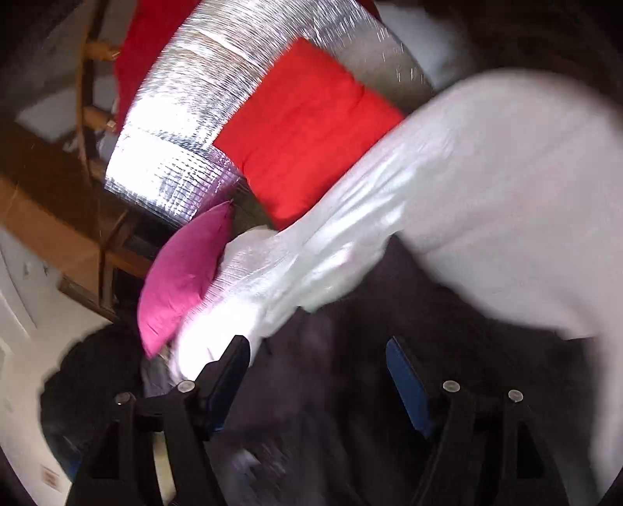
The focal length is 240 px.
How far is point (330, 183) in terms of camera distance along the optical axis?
0.476 metres

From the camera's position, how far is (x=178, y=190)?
2.452ft

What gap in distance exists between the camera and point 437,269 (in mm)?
185

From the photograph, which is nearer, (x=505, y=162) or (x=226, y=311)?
(x=505, y=162)

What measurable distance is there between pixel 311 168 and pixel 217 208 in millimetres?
337

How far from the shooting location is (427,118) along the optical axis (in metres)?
0.291

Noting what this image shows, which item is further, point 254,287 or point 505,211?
point 254,287

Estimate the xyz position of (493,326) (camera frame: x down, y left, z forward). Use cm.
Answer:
(3.6, -12.2, 12.8)

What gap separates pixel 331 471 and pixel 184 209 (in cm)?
95.0

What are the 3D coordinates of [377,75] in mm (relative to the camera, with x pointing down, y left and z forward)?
(-576, -180, 498)

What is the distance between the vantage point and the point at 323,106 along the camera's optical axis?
441 mm

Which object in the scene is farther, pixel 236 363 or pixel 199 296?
pixel 199 296

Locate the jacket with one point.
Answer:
(331, 389)

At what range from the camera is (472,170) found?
0.186 meters

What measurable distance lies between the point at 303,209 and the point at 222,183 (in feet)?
1.418

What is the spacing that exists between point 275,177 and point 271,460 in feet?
1.799

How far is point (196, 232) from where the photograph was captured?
22.00 inches

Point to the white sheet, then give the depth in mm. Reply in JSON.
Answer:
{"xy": [486, 194], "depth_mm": 167}

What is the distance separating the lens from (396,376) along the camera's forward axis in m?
0.095
